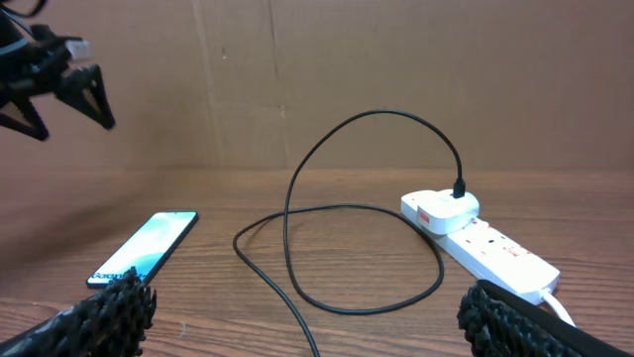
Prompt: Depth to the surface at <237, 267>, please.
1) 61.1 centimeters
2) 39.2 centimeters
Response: 2) 39.2 centimeters

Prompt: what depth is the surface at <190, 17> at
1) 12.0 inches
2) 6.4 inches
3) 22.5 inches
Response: 3) 22.5 inches

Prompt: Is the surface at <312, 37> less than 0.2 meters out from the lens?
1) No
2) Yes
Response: 1) No

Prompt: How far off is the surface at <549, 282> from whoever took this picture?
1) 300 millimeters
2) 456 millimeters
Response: 1) 300 millimeters

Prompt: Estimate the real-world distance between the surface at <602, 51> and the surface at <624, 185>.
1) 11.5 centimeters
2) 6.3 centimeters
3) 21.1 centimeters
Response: 3) 21.1 centimeters

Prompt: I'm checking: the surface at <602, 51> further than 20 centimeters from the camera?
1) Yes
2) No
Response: 1) Yes

